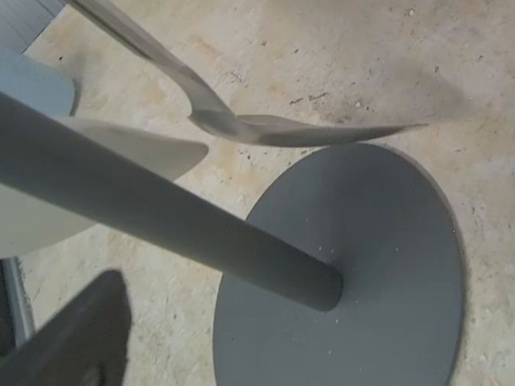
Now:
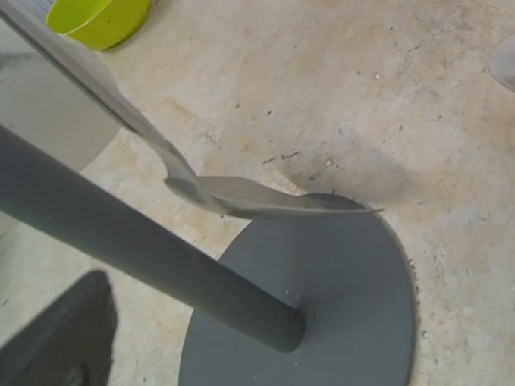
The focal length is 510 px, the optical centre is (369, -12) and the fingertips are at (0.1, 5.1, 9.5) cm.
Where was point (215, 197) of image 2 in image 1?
[247, 123]
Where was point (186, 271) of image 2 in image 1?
[210, 233]
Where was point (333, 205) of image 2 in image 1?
[363, 151]
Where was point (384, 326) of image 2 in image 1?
[428, 281]
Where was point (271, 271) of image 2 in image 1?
[303, 228]
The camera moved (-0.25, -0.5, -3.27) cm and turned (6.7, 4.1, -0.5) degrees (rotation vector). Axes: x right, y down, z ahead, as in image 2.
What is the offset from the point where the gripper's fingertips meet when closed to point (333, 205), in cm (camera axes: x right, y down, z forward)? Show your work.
Match in image 1: (363, 151)
Lens distortion: small, but non-square pixels can throw off triangulation
Depth by eye: about 30.0 cm
Right of the camera: about -2.1 cm
Down from the camera: about 11.9 cm
From the fingertips = (right, down, depth) - fingertips = (-2.1, 11.9, 30.0) - (0.1, 5.1, 9.5) = (-2.2, 6.8, 20.5) cm
Between the fingers? no
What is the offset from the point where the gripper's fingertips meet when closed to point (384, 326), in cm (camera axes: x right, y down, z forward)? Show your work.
Match in image 1: (428, 281)
Lens distortion: small, but non-square pixels can throw off triangulation
Depth by eye: about 24.7 cm
Right of the camera: about 0.8 cm
Down from the camera: about 15.2 cm
From the fingertips = (right, down, depth) - fingertips = (0.8, 15.2, 24.7) - (0.1, 5.1, 9.5) = (0.7, 10.1, 15.2) cm
Between the fingers? no
